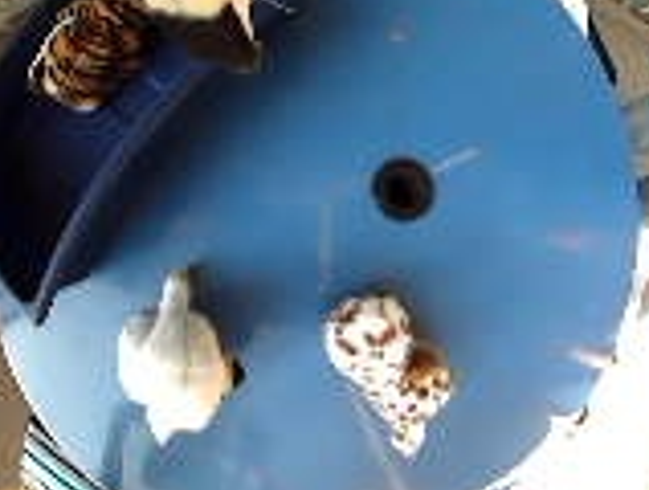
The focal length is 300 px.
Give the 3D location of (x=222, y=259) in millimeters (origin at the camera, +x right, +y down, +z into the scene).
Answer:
(-103, 13, 313)

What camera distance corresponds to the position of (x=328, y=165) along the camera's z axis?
0.33 meters

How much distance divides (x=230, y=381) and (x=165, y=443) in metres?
0.17

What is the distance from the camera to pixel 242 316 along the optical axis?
0.32m

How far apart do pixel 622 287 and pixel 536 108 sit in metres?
0.38

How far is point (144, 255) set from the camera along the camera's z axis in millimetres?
301

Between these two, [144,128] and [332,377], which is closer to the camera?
[144,128]

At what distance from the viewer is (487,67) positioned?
0.35 metres

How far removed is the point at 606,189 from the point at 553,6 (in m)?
0.36

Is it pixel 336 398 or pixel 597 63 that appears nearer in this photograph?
pixel 336 398

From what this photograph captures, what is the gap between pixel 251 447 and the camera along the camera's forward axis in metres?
0.32

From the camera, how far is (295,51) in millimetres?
320

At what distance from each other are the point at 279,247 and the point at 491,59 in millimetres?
380

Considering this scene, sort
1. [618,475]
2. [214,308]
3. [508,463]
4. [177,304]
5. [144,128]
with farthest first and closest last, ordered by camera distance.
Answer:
[618,475] → [508,463] → [214,308] → [177,304] → [144,128]

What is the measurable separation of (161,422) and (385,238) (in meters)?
0.29

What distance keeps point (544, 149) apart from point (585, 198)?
11.9 centimetres

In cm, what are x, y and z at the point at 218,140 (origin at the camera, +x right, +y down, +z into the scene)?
(-11.1, -10.5, 31.0)

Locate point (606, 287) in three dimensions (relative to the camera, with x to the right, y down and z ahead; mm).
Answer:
(487, 70, 387)

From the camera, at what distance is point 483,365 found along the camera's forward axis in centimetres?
35.4

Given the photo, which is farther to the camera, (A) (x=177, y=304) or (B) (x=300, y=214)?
(B) (x=300, y=214)

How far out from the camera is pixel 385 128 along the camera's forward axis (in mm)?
333

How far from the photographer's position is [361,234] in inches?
13.01

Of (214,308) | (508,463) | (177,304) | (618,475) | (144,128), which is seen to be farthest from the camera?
(618,475)
